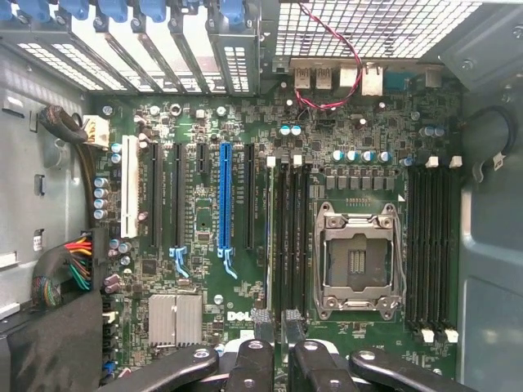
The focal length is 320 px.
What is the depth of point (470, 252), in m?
0.27
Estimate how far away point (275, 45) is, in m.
0.23
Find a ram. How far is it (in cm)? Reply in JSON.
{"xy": [270, 236], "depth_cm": 27.3}
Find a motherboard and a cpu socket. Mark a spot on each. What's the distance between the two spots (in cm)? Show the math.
Motherboard: pixel (204, 212), depth ≈ 28.2 cm
Cpu socket: pixel (357, 256), depth ≈ 28.0 cm
Difference across the image ≈ 13.9 cm
Depth difference = 28.2 - 28.0 = 0.2 cm
Total distance = √(difference across the image² + depth difference²) = √(13.9² + 0.2²) = 13.9 cm
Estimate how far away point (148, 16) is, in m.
0.17
